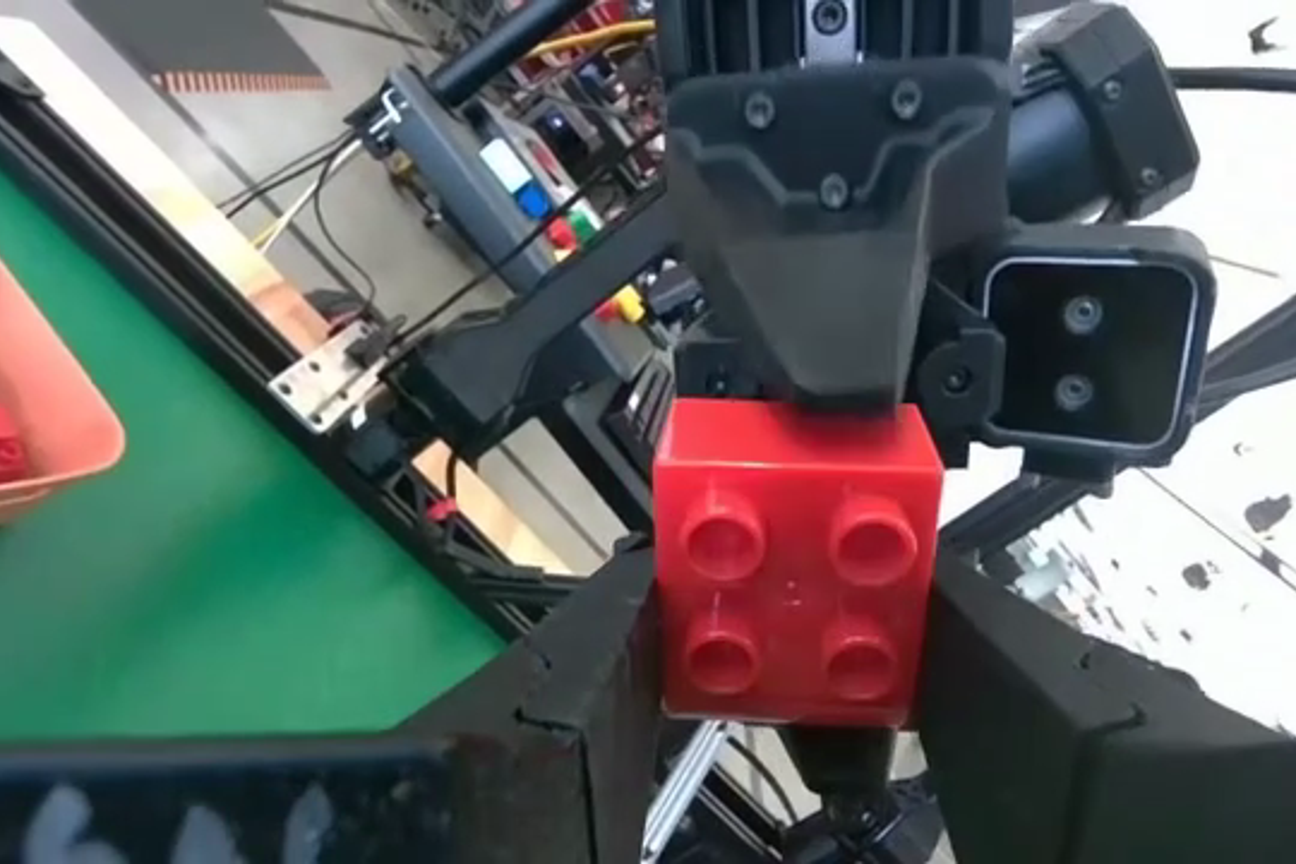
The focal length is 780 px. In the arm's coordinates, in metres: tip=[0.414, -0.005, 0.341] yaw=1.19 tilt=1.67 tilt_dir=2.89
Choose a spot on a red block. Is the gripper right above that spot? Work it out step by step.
Red block: at (793, 493)
Where the gripper would land: below the picture
Gap right in the picture ≈ -0.014 m
Gap up in the picture ≈ -0.021 m, ignoring height (the point only appears above the landing spot because of the viewpoint)
Picture right, in the arm's axes = (cos(yaw), sin(yaw)) = (cos(1.19), sin(1.19)) = (0.372, 0.928)
Picture up, in the arm's axes = (-sin(yaw), cos(yaw)) = (-0.928, 0.372)
Move = gap right × picture right + gap up × picture up = -0.014 × (0.372, 0.928) + (-0.021) × (-0.928, 0.372) = (0.014, -0.021) m
New position = tip + move = (0.414, -0.005) + (0.014, -0.021) = (0.428, -0.026) m
Length of the move = √(0.014² + (-0.021)²) = 0.025 m
Lined up (within 0.02 m)? 0.025 ≥ 0.02, so no
